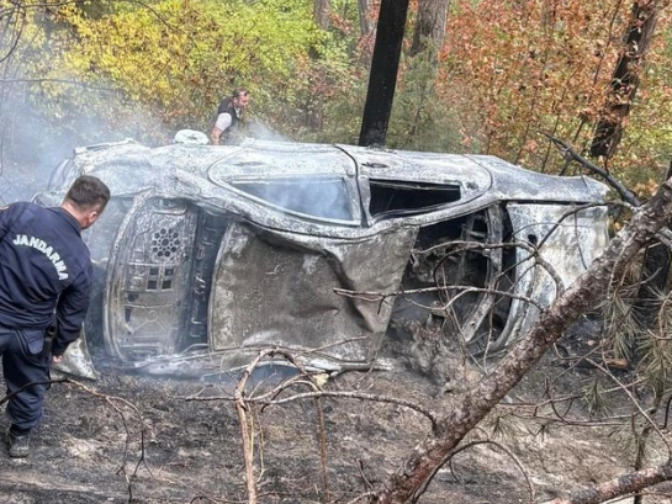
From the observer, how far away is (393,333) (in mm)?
8470

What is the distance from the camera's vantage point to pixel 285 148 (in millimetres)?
8043

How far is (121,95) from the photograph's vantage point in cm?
1308

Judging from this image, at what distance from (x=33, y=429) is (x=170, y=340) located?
1328 millimetres

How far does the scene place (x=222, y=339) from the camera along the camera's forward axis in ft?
23.8

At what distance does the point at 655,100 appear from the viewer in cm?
1212

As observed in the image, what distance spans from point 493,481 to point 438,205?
8.52ft

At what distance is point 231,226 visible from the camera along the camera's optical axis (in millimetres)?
7130

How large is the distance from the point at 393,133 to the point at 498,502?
539cm

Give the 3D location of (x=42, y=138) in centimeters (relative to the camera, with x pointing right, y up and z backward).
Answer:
(-361, 139, -1258)

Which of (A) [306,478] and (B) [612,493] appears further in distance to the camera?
(A) [306,478]

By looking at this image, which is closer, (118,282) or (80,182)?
(80,182)

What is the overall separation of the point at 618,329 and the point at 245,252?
3213 mm

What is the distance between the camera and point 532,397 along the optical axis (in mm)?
8117

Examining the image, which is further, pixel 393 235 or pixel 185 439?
pixel 393 235

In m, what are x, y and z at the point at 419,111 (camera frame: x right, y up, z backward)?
(0.90, 1.50, -10.62)

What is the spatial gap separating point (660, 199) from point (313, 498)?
3512 mm

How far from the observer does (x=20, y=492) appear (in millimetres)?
5160

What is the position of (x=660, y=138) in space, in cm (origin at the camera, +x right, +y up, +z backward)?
(418, 147, -1258)

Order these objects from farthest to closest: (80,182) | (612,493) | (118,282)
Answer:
(118,282) > (80,182) > (612,493)

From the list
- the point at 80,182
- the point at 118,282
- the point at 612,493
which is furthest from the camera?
the point at 118,282

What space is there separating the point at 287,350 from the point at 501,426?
4.92 ft

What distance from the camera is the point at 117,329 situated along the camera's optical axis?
274 inches
